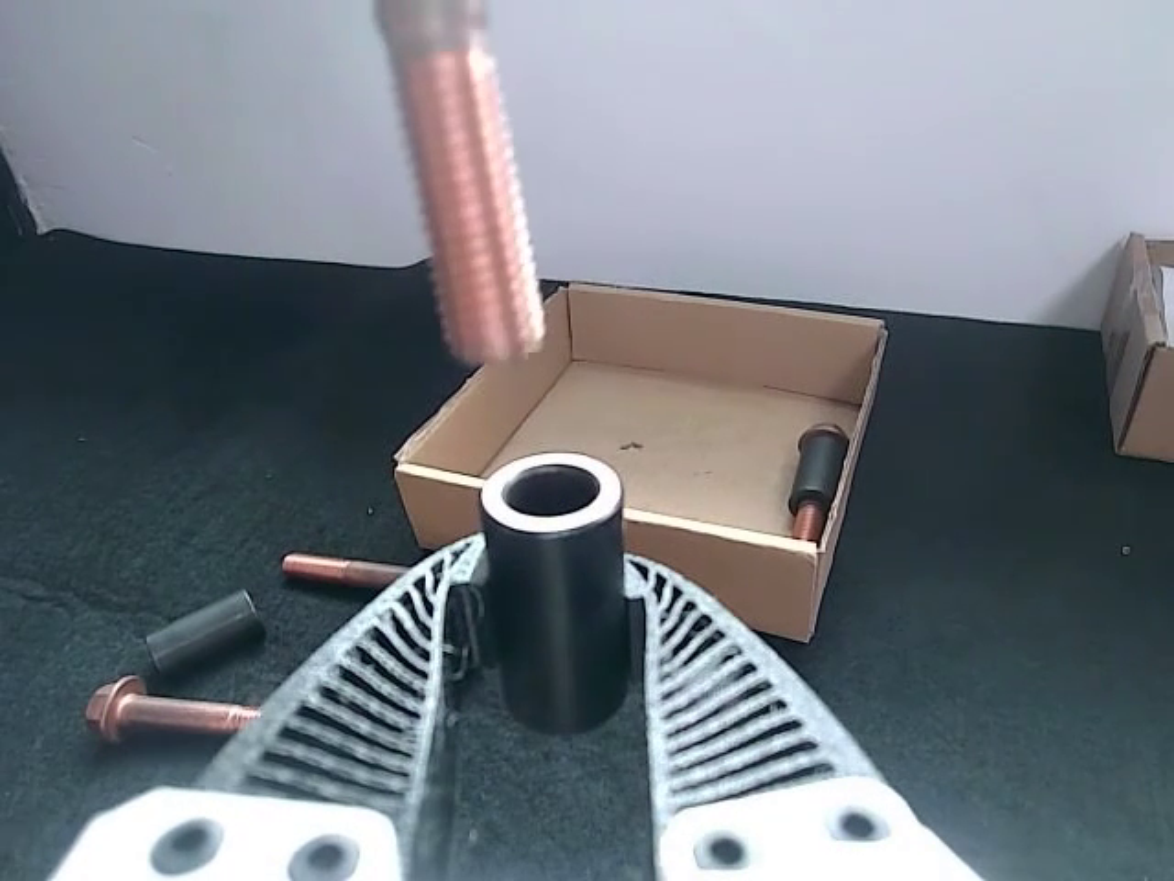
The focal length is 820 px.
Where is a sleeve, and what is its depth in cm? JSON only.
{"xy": [553, 553], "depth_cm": 11.0}
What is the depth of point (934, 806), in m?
0.230
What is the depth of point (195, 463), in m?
0.390
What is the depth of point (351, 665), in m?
0.100
